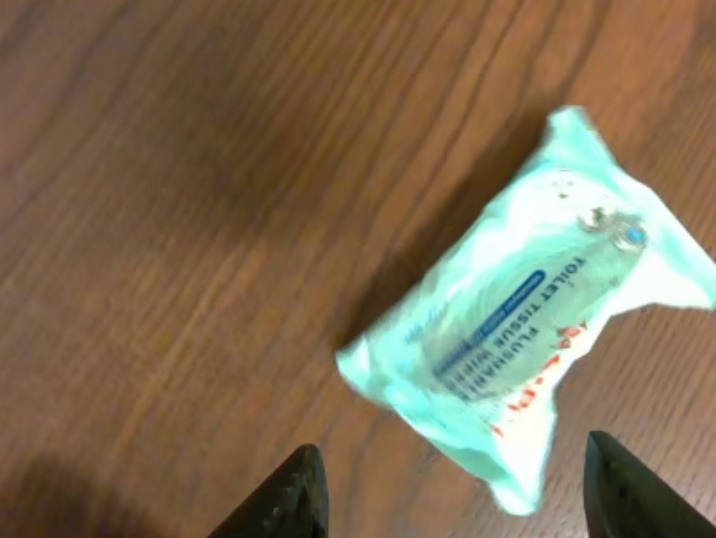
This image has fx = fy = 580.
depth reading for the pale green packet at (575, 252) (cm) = 19.0
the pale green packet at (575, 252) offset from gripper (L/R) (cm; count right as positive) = +4.4
